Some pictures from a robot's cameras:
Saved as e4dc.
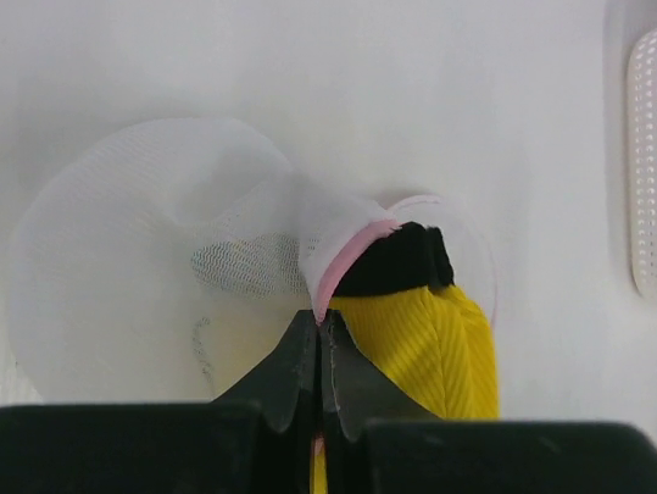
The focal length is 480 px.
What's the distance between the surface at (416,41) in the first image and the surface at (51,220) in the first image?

283 mm.

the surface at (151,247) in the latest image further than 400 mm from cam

Nope.

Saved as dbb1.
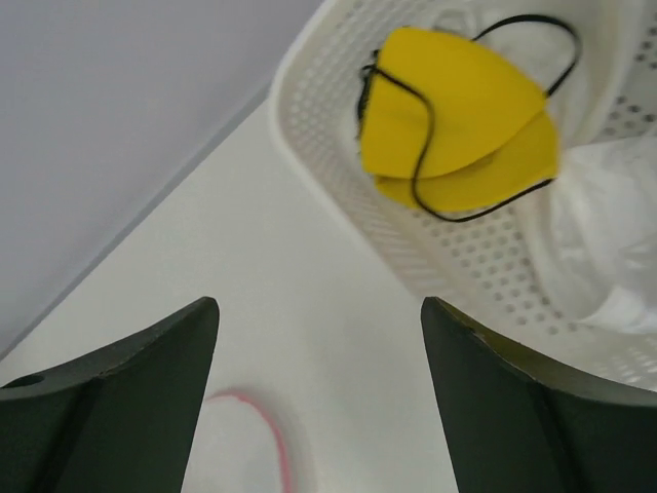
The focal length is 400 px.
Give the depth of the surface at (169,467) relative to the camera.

104 mm.

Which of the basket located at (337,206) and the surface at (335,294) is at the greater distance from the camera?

The surface at (335,294).

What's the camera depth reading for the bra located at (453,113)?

309 mm.

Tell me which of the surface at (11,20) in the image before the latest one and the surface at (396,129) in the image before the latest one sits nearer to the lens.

The surface at (11,20) in the image before the latest one.

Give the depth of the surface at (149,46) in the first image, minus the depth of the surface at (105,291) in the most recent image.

-290 mm.

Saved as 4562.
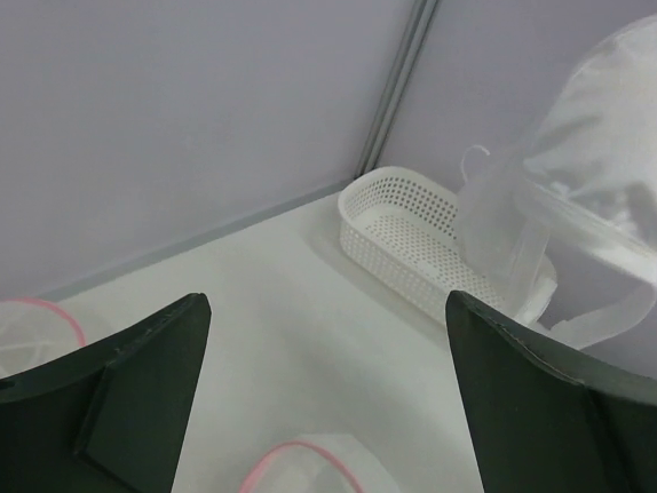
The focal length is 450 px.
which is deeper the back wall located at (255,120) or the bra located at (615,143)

The back wall.

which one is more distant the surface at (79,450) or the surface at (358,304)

The surface at (358,304).

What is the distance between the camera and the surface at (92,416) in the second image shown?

70 mm.

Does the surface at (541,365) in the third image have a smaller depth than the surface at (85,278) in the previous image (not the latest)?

Yep.

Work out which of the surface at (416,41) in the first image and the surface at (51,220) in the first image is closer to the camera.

The surface at (51,220) in the first image.

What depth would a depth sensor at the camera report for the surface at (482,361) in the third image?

114 mm.

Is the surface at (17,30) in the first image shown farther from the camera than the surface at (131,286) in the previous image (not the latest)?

Nope.

